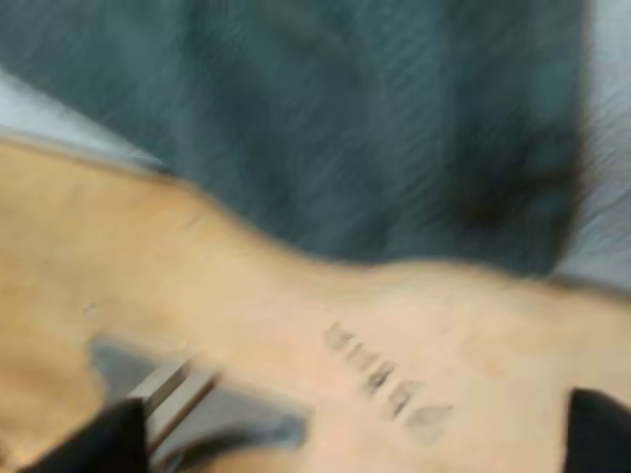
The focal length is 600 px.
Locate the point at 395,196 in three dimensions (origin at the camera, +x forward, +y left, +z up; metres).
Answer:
(0.231, -0.028, 0.019)

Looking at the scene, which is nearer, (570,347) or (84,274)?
(570,347)

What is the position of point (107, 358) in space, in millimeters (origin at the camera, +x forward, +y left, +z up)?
(371, 132, -69)

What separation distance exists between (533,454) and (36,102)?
0.970 ft

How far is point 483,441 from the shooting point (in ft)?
0.953

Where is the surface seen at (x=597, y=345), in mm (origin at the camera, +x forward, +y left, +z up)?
(246, -112, -40)

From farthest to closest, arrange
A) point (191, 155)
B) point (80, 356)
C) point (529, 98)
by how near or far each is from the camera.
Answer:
point (80, 356)
point (191, 155)
point (529, 98)

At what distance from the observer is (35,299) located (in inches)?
14.62

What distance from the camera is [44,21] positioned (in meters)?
0.277

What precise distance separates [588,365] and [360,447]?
0.130 meters

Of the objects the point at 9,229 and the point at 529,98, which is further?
the point at 9,229

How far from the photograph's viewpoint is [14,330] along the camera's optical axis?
1.288ft

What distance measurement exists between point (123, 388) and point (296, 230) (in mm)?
185

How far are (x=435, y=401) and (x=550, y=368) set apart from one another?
5.9cm

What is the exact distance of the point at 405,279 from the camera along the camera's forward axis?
0.267 meters

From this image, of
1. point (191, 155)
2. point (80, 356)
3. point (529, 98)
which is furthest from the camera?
point (80, 356)

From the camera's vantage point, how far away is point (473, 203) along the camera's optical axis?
21.9cm

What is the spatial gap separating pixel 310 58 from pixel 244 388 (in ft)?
0.628

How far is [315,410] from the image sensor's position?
32.5 centimetres

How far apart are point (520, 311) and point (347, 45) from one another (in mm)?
129

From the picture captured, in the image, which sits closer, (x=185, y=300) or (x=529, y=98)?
(x=529, y=98)

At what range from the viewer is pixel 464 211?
0.727 ft

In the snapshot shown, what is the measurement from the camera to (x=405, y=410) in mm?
301
